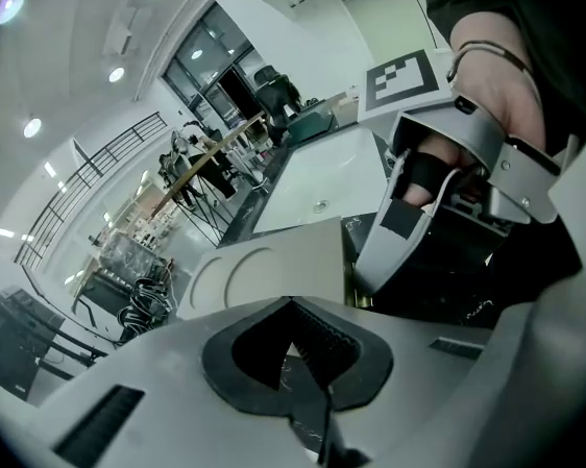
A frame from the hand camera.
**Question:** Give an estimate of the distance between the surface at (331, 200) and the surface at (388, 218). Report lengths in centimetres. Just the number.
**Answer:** 19.5

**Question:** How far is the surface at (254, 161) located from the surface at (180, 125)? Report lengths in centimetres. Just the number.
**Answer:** 635.6

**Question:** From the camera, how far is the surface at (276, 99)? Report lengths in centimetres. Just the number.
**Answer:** 156.6

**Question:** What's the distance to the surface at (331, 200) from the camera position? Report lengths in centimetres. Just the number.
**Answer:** 27.8

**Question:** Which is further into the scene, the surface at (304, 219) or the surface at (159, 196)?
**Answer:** surface at (159, 196)

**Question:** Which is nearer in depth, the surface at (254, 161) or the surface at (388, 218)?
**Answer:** surface at (388, 218)

